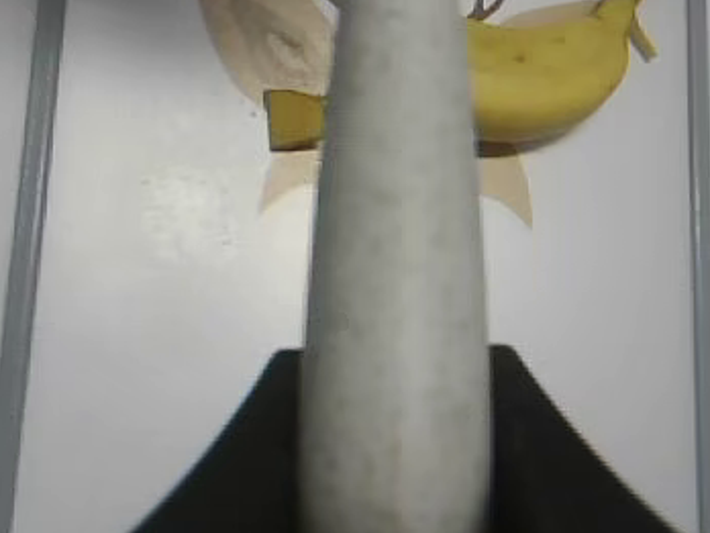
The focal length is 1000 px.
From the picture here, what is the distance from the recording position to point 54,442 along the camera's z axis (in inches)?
11.55

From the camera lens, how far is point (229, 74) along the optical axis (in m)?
0.318

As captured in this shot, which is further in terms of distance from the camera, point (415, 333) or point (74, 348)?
point (74, 348)

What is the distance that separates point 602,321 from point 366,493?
0.251m

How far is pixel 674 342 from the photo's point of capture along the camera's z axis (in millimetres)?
331

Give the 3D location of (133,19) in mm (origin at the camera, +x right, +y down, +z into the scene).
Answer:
(-69, -78, 315)

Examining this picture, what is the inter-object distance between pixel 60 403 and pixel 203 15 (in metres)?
0.127

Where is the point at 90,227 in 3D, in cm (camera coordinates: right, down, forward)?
(-7.9, -1.2, 30.4)

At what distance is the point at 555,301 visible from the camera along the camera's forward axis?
1.068 ft

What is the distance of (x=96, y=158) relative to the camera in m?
0.307

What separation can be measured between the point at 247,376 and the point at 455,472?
21.8 centimetres

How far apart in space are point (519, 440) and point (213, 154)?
0.231 m

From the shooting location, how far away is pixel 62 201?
0.996 feet

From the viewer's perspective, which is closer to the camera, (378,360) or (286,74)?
(378,360)

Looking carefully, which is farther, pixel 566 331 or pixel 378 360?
pixel 566 331

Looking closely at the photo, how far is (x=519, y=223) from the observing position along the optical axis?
1.073 ft

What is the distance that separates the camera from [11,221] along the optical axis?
0.304 meters
